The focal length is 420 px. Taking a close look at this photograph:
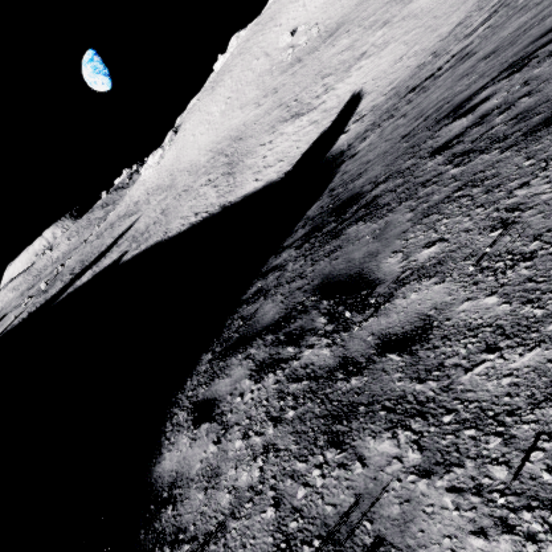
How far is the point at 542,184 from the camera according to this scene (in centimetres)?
331

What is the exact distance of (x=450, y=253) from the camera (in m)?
3.45

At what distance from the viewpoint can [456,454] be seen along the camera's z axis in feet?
6.80

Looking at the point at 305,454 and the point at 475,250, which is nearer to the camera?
the point at 305,454

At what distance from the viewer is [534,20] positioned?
30.8ft

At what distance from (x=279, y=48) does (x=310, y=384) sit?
70.8m

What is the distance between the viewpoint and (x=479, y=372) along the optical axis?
93.3 inches

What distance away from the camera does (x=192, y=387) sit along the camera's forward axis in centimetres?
525

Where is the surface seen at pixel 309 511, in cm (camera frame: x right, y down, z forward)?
(16, 126, 236)

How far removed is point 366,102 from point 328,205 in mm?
20882

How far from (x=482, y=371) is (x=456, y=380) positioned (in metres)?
0.14

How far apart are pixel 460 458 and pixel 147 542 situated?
96.6 inches

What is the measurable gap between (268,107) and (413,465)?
53609 millimetres

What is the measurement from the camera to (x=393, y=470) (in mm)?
2219

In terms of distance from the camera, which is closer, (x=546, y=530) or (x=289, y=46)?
(x=546, y=530)

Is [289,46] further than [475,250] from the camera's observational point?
Yes

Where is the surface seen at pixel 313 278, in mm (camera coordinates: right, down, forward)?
(438, 25, 5451)

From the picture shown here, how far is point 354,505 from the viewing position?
221 cm

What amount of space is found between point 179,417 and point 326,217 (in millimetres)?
5210

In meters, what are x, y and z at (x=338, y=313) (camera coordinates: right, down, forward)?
(0.55, 0.33, 4.02)

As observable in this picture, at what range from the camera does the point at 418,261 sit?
371 centimetres

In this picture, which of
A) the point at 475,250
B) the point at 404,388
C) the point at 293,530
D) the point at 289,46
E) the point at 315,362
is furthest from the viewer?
the point at 289,46

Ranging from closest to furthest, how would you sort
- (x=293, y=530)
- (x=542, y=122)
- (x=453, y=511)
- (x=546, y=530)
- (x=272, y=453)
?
(x=546, y=530) < (x=453, y=511) < (x=293, y=530) < (x=272, y=453) < (x=542, y=122)
